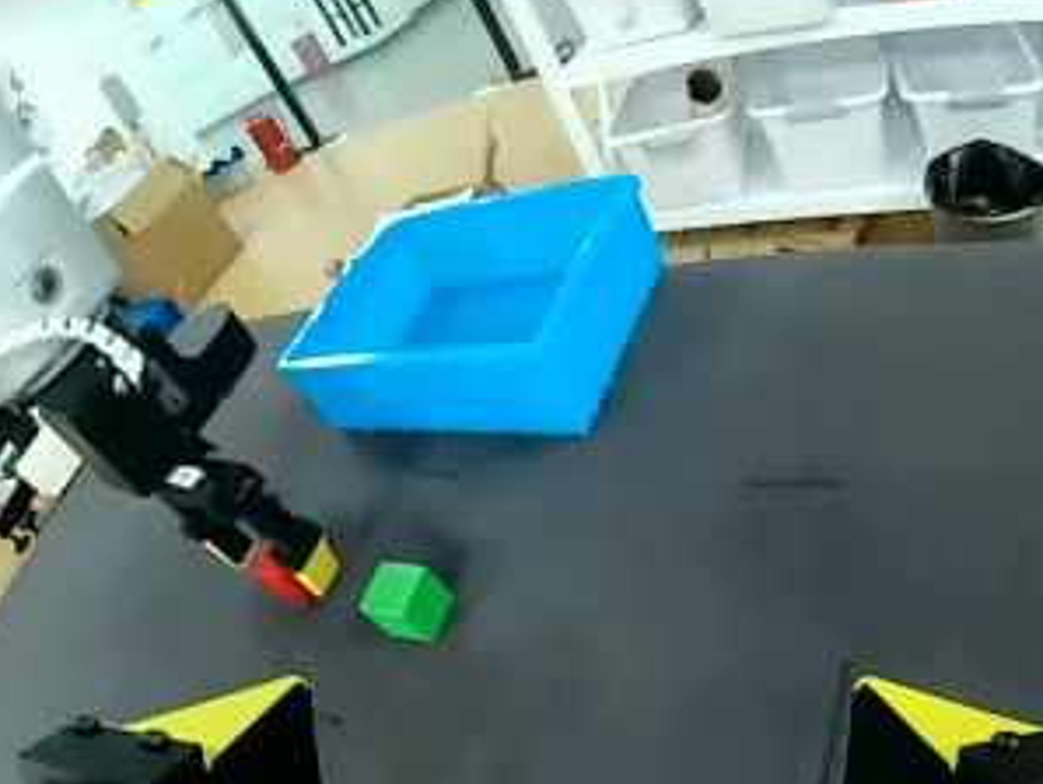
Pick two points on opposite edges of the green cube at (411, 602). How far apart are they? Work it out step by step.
Real span: about 4.6 cm
Edges: (369, 582), (451, 622)
Span in pixels = sqrt((451 - 369)^2 + (622 - 582)^2) = 91 px
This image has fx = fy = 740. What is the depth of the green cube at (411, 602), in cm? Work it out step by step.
Depth = focal length * real span / span in pixels = 740 * 4.6 / 91 = 37.4 cm
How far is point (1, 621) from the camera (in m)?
0.555
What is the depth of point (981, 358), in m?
0.345
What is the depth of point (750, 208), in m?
1.566
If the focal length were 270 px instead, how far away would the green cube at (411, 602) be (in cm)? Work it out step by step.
Depth = focal length * real span / span in pixels = 270 * 4.6 / 91 = 13.6 cm
